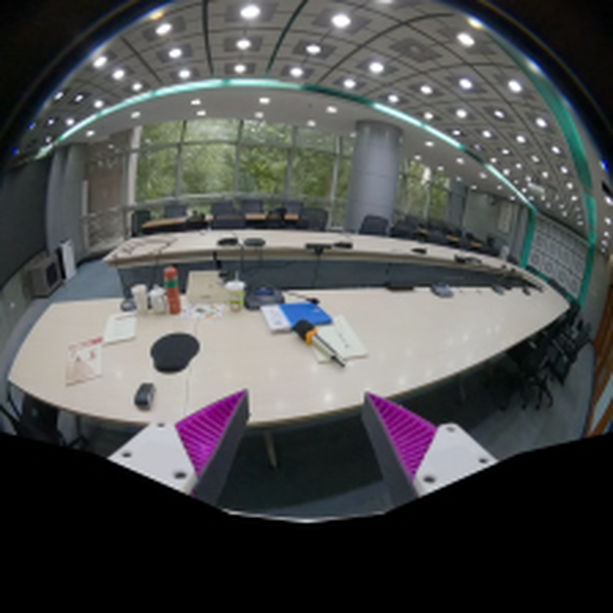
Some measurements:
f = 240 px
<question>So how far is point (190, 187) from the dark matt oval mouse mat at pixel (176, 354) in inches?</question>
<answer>208.1 inches</answer>
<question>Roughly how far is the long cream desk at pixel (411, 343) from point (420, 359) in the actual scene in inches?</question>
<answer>4.8 inches</answer>
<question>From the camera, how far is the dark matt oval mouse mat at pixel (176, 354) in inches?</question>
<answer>31.2 inches</answer>
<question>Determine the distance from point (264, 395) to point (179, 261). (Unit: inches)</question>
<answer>71.7 inches</answer>
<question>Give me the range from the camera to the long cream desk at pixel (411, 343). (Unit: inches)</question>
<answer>41.0 inches</answer>
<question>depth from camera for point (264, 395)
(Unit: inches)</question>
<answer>27.7 inches</answer>
